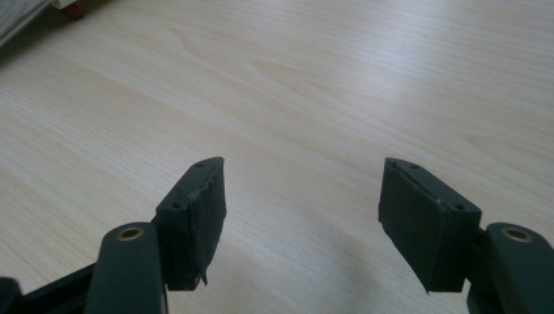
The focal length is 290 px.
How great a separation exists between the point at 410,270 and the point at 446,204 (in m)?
0.068

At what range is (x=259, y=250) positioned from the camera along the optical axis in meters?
0.127

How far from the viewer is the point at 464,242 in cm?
6.8

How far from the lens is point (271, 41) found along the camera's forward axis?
0.221 m

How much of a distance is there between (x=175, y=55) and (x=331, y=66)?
115 millimetres

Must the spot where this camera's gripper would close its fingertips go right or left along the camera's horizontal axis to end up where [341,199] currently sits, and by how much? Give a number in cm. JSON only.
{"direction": "right", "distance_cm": 2.4}

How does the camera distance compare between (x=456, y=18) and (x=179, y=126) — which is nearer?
(x=179, y=126)

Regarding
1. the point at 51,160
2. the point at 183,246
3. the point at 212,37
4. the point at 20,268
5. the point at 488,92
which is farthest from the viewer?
the point at 212,37

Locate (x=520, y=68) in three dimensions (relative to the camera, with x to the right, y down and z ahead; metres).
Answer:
(0.174, -0.063, 0.200)

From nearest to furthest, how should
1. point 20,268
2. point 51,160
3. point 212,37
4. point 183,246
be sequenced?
point 183,246, point 20,268, point 51,160, point 212,37

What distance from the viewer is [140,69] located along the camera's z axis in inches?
7.95

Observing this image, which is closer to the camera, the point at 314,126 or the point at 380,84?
the point at 314,126

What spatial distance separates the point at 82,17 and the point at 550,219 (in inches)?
13.85

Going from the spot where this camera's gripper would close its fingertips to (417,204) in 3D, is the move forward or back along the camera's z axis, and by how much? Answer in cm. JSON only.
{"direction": "back", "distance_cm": 3.5}

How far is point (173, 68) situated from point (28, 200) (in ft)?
0.381

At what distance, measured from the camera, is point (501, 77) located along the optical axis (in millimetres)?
194

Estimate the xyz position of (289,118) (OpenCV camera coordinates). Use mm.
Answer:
(8, -23, 173)

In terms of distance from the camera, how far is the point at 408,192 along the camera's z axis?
3.23 inches

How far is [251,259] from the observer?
125 millimetres

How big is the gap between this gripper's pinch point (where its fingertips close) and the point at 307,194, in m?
0.034

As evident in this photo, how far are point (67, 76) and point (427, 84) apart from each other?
0.250 m

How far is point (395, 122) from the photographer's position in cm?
17.1

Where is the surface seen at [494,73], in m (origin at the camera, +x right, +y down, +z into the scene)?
(0.152, -0.058, 0.197)

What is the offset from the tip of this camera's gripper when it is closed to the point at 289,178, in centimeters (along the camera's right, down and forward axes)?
(-0.2, 0.5, 3.6)

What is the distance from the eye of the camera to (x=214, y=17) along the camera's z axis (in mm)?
243

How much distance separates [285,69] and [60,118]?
14.7 cm

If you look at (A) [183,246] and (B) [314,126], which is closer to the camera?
(A) [183,246]
